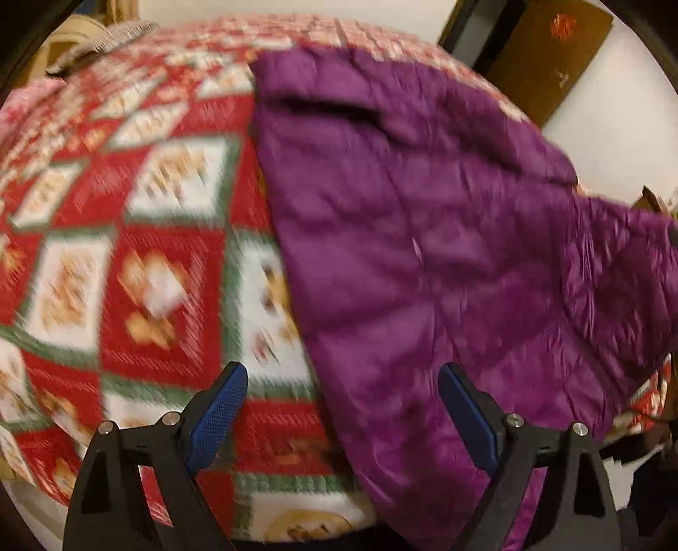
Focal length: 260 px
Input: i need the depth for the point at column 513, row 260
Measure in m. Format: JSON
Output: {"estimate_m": 0.188}
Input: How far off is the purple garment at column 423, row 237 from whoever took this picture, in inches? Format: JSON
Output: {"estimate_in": 6.7}
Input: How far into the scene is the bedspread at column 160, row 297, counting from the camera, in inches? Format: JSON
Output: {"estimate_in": 5.0}
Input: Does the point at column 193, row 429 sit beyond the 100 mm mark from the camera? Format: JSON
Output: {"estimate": false}
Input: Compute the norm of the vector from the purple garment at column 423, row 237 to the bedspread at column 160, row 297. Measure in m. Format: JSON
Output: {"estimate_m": 0.174}
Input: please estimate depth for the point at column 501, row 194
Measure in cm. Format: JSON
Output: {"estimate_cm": 19.9}
